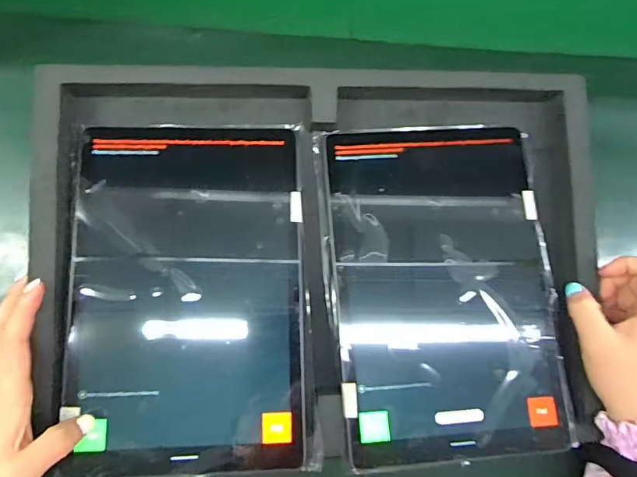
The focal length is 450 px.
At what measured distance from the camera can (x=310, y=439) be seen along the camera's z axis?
318mm

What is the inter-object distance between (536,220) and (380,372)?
0.175 meters

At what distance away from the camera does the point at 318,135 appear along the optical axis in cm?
37.0

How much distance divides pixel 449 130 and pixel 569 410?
240mm

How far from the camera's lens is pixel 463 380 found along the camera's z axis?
339 millimetres

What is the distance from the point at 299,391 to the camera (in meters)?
0.324

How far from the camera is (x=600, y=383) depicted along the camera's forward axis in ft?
1.118

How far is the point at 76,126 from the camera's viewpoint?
1.083 ft

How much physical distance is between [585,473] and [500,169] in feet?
0.820

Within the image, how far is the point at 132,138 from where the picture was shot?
1.140 feet

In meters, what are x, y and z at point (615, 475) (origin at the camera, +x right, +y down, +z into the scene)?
(0.230, 0.184, 0.358)

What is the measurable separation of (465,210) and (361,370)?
15.1 centimetres

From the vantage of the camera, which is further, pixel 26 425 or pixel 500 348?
pixel 500 348

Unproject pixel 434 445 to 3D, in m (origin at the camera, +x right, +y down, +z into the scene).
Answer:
(0.084, 0.150, 0.328)

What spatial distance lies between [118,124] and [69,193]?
6.5 cm

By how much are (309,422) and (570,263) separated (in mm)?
240

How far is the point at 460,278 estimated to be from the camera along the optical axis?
1.157ft

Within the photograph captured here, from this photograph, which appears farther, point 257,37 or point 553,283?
point 257,37

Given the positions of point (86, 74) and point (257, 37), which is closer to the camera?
point (86, 74)

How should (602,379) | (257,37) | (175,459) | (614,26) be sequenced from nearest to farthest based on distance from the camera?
(175,459) → (602,379) → (257,37) → (614,26)

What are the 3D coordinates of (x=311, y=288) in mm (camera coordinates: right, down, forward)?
(-6, 38, 342)

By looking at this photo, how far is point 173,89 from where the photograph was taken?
14.00 inches

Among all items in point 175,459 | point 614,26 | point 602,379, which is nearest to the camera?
point 175,459
